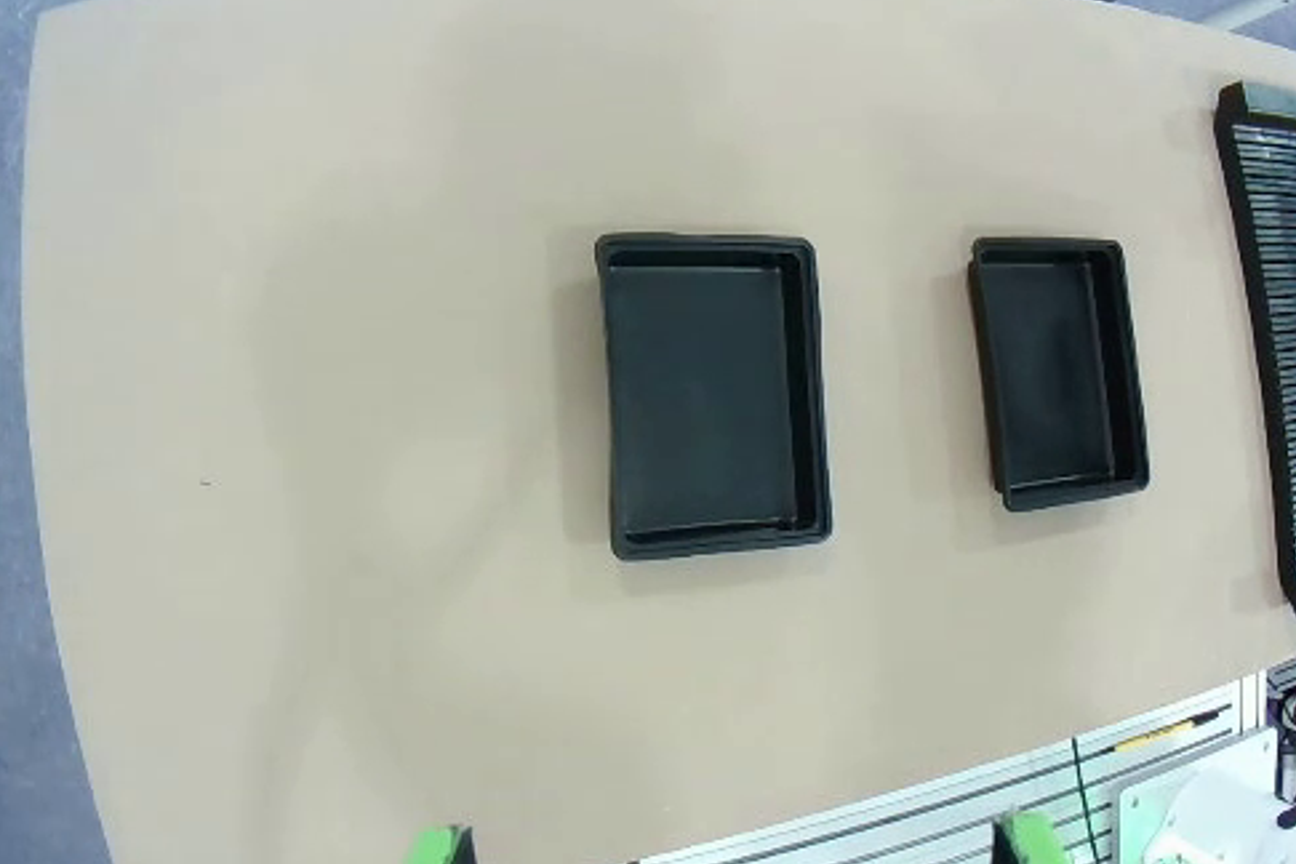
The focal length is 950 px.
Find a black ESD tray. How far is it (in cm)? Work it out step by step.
Pixel: (713, 326)
Edges: (707, 239), (722, 550)
Apparent span = √((722 − 707)² + (550 − 239)²) = 311 px
True span ≈ 19.0 cm
Distance from the camera = focal length × true span ÷ apparent span = 950 × 19.0 ÷ 311 = 58.0 cm
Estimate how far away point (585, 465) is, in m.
0.57
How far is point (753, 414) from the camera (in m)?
0.60
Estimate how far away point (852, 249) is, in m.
0.61
